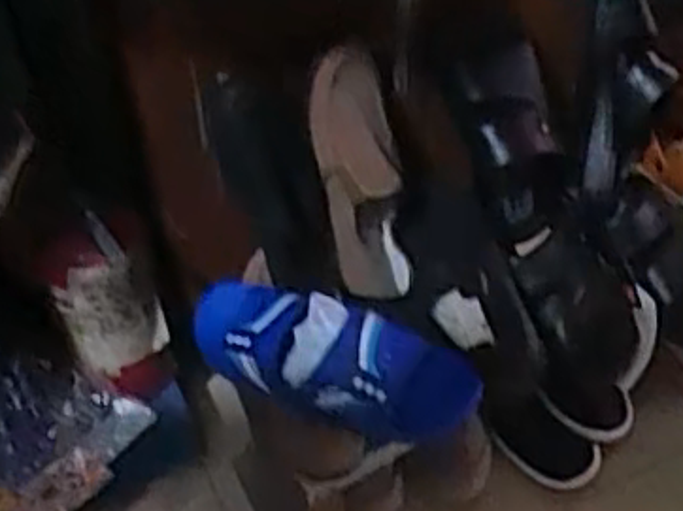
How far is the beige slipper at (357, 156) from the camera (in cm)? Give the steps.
Edge pixels: (335, 46), (390, 299)
Physical span parallel to the image plane ≈ 24.4 cm
Span in pixels = √((390 − 335)² + (299 − 46)²) = 259 px
Focal length ≈ 1080 px
Depth = focal length × physical span / span in pixels = 1080 × 24.4 / 259 = 101.7 cm
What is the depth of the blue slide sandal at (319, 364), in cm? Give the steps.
Edge pixels: (199, 299), (466, 419)
Physical span parallel to the image plane ≈ 27.7 cm
Span in pixels = √((466 − 199)² + (419 − 299)²) = 293 px
Depth = focal length × physical span / span in pixels = 1080 × 27.7 / 293 = 102.1 cm
